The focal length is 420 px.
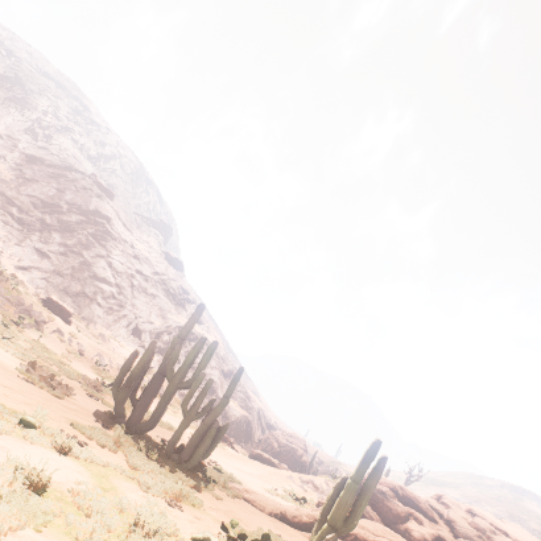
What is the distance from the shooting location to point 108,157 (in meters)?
80.2

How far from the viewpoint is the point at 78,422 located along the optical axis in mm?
11298

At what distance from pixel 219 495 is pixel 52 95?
82923 millimetres

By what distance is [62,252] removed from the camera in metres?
45.4

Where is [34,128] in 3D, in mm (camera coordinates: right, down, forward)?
(-36569, -21419, 68981)

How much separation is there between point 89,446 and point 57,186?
179 ft

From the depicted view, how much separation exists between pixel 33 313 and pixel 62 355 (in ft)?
12.5

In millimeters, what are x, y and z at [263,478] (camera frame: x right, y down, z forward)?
(-419, 11506, 22002)

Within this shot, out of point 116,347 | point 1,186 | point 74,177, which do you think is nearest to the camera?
point 116,347

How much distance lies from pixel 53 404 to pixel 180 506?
560cm

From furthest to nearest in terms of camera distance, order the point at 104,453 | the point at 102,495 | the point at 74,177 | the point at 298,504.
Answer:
1. the point at 74,177
2. the point at 298,504
3. the point at 104,453
4. the point at 102,495

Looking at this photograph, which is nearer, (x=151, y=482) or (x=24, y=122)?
(x=151, y=482)

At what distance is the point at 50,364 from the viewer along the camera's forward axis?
1979cm

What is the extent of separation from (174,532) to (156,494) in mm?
1870

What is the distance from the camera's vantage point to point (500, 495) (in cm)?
7131

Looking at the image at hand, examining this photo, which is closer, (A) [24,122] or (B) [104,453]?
(B) [104,453]

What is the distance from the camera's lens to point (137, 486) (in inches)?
326

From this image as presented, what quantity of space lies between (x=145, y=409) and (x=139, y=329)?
31329mm

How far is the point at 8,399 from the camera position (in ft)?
30.7

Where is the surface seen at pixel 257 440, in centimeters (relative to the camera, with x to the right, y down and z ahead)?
(-164, 2176, 5148)

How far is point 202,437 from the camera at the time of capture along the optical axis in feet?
44.4

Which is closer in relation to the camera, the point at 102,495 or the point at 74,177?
the point at 102,495

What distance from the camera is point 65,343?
1027 inches
